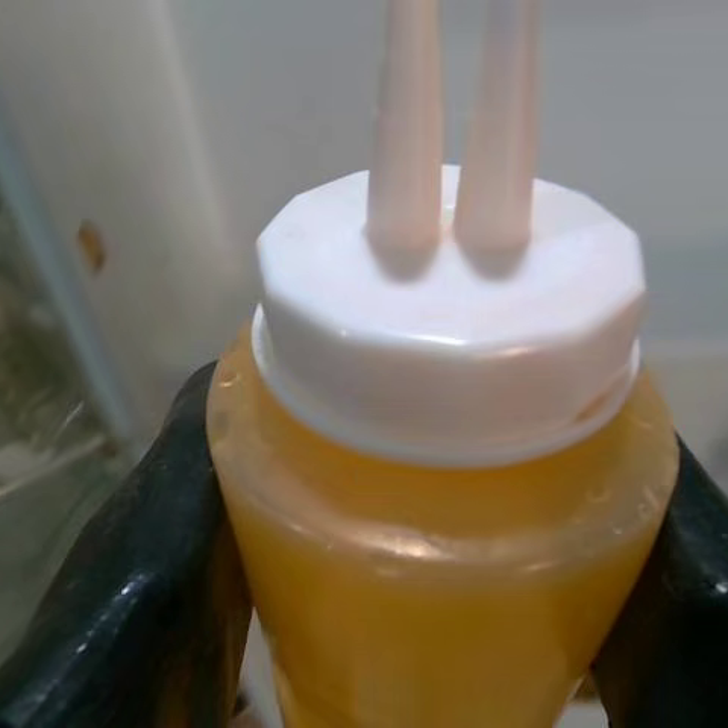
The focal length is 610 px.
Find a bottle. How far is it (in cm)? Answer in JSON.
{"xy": [443, 448], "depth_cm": 5.5}
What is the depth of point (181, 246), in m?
0.24
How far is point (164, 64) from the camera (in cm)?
21.5
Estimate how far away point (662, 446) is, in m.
0.06
